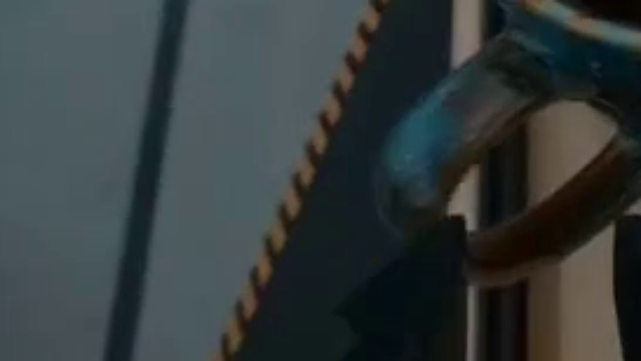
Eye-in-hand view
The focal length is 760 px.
Q1. Camera distance of the point at (109,179)? [m]
A1. 1.67m

Q2. What is the Euclidean distance between the point at (245,151) and the point at (336,3)? [m]
A2. 0.34m

Q3. What is the distance between the camera and the point at (102,237)? [m]
A3. 1.63m

